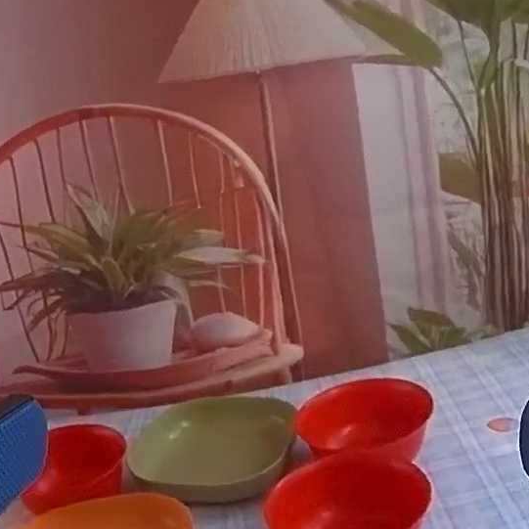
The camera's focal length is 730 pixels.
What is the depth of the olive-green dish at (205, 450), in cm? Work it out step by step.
Actual size ≈ 14.5 cm
Opposite edges: (127, 450), (288, 450)
Size in pixels = 288 - 127 = 161 px
Distance from the camera = focal length · actual size / size in pixels = 730 · 14.5 / 161 = 65.7 cm
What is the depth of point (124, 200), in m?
0.858
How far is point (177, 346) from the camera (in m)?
0.910
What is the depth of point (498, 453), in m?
0.573
